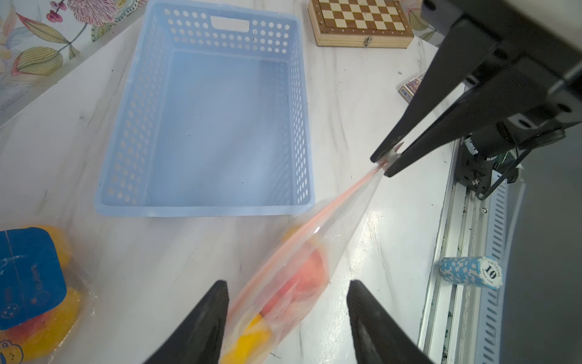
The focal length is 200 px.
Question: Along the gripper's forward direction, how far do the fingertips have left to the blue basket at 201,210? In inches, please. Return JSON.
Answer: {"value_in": 5.3}

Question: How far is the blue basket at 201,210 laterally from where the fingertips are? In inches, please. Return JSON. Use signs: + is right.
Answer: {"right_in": -4.0}

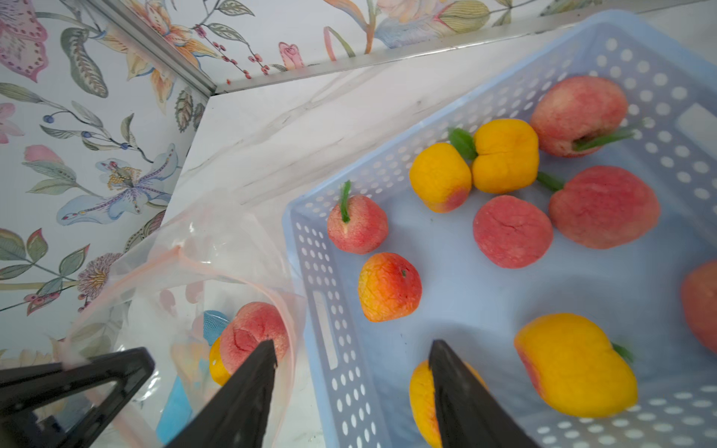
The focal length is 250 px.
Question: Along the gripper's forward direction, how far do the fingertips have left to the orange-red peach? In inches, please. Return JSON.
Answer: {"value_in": 4.6}

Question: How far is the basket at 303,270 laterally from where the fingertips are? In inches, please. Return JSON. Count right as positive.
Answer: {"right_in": -1.9}

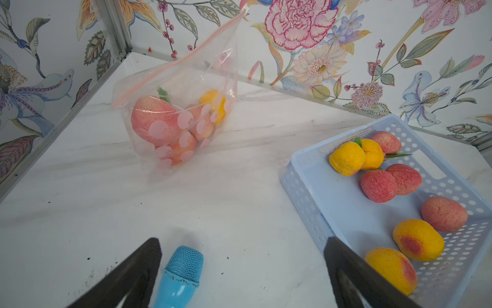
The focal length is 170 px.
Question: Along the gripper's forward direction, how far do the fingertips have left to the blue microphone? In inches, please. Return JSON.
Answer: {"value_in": 2.5}

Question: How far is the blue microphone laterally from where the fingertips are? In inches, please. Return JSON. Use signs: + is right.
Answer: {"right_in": -2.9}

